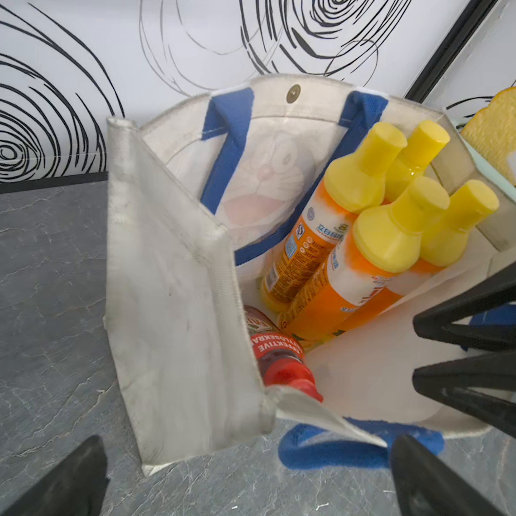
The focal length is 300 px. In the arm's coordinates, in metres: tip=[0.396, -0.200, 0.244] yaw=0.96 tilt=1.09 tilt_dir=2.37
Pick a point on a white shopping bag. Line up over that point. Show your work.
White shopping bag: pixel (216, 172)
Where the gripper would land: (175, 479)
Offset right in the image ≈ -0.009 m (measured parallel to the ground, though from here the point appears right of the landing spot)
Offset up in the image ≈ 0.180 m
Image right, in the arm's axes = (cos(yaw), sin(yaw)) = (cos(0.96), sin(0.96)) = (0.574, 0.819)
Image up, in the arm's axes = (-sin(yaw), cos(yaw)) = (-0.819, 0.574)
Move = offset right × image right + offset up × image up = -0.009 × (0.574, 0.819) + 0.180 × (-0.819, 0.574) = (-0.153, 0.096) m
New position = tip + move = (0.396, -0.200) + (-0.153, 0.096) = (0.243, -0.104) m
Distance to move = √((-0.153)² + 0.096²) = 0.181 m
Lined up to begin with (within 0.02 m)? 0.181 ≥ 0.02, so no
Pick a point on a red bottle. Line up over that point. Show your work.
Red bottle: pixel (279, 353)
Where the gripper would land: (175, 479)
Offset right in the image ≈ 0.039 m
Offset up in the image ≈ 0.056 m
Image right, in the arm's axes = (cos(yaw), sin(yaw)) = (cos(0.96), sin(0.96)) = (0.574, 0.819)
Image up, in the arm's axes = (-sin(yaw), cos(yaw)) = (-0.819, 0.574)
Move = offset right × image right + offset up × image up = 0.039 × (0.574, 0.819) + 0.056 × (-0.819, 0.574) = (-0.023, 0.064) m
New position = tip + move = (0.396, -0.200) + (-0.023, 0.064) = (0.373, -0.136) m
Distance to move = √((-0.023)² + 0.064²) = 0.068 m
Lined up to begin with (within 0.02 m)? 0.068 ≥ 0.02, so no
